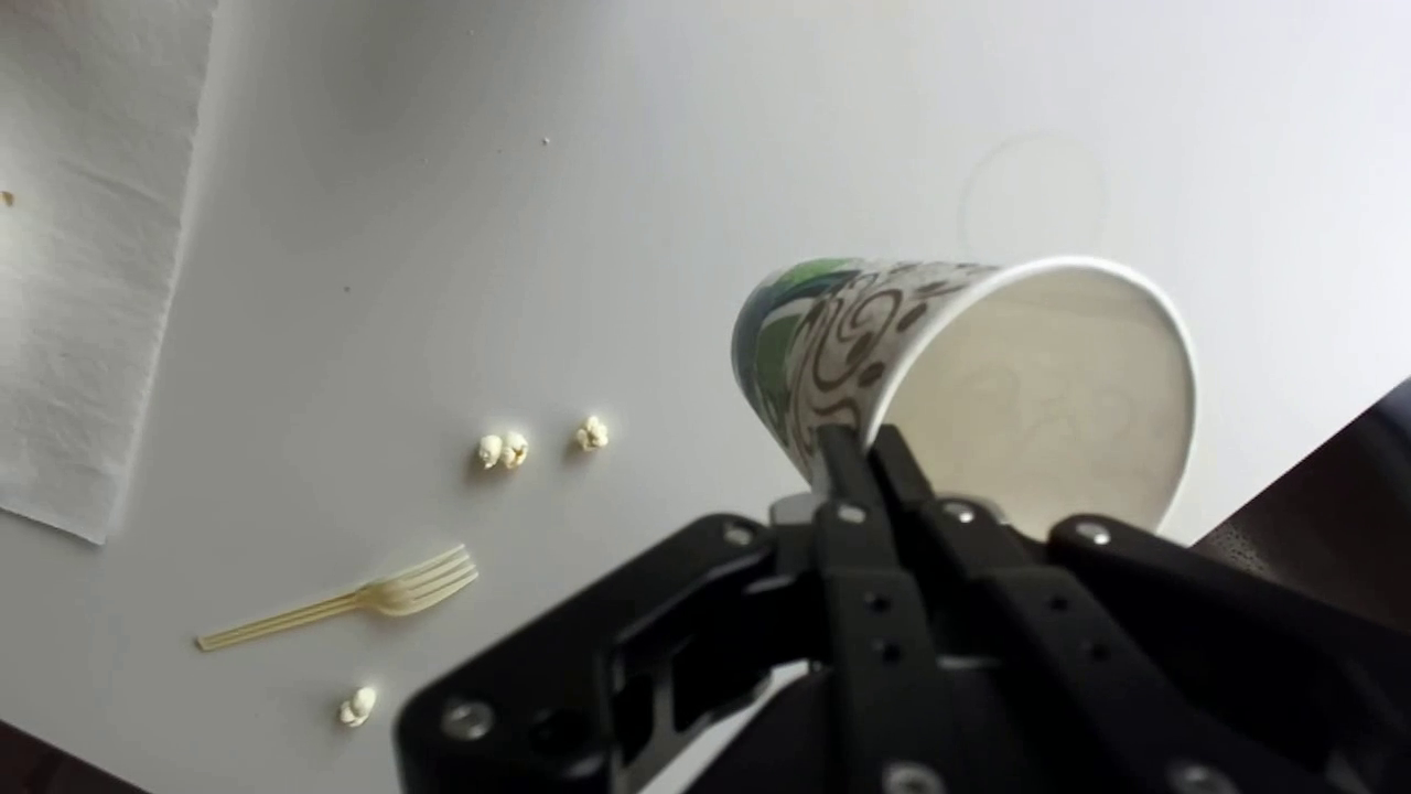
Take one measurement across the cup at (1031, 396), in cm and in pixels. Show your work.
Actual size ≈ 11.3 cm
Edge pixels: (748, 400), (1195, 395)
Size in the image = √((1195 − 748)² + (400 − 395)²) = 447 px
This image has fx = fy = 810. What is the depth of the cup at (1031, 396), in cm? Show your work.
Distance from the camera = focal length × actual size / size in the image = 810 × 11.3 / 447 = 20.5 cm
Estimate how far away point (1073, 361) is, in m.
0.197
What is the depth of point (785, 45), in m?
0.342
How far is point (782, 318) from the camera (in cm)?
22.8
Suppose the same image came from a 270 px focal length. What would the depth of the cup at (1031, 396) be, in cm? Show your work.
Distance from the camera = focal length × actual size / size in the image = 270 × 11.3 / 447 = 6.8 cm
